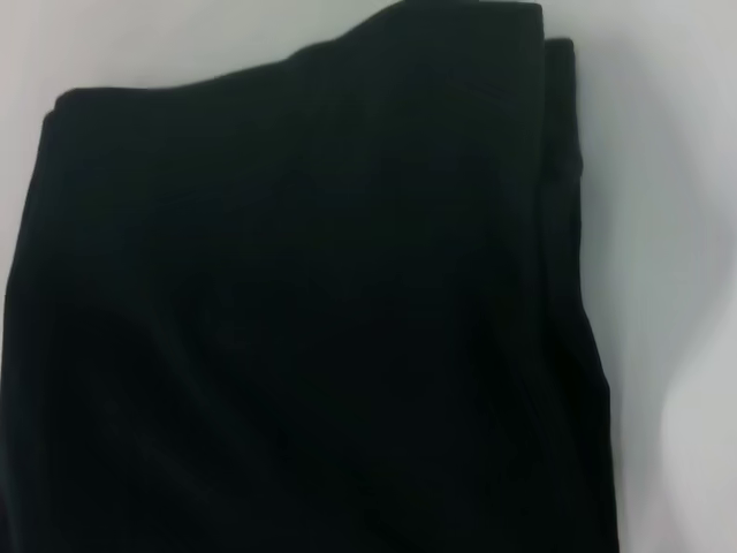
depth reading for the surface at (69, 57) = 40.4 cm.
d(the surface at (92, 17), the surface at (665, 113)) = 32.0 cm.
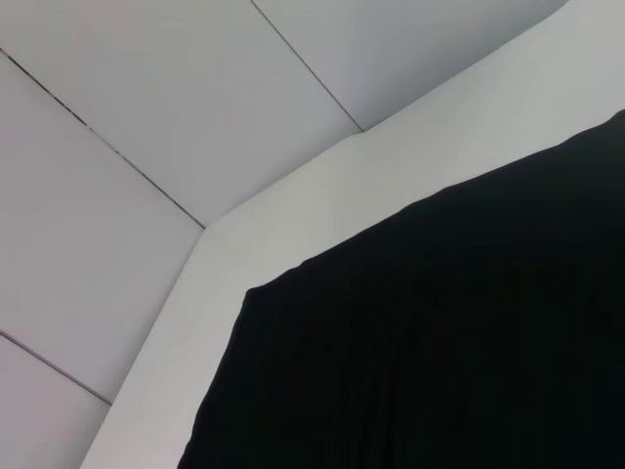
depth reading for the surface at (338, 443) = 50.0 cm.
d(the surface at (39, 173), the surface at (426, 321)) = 75.3 cm.
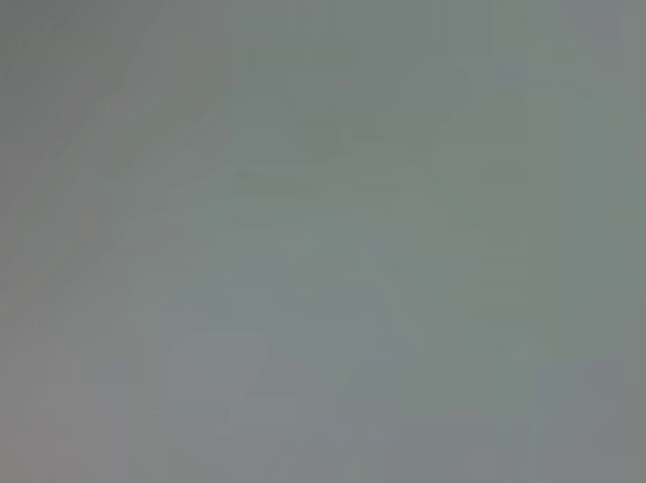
depth reading for the surface at (498, 366) = 37.6 cm.
d(the surface at (128, 477), the surface at (498, 366)) = 11.6 cm.
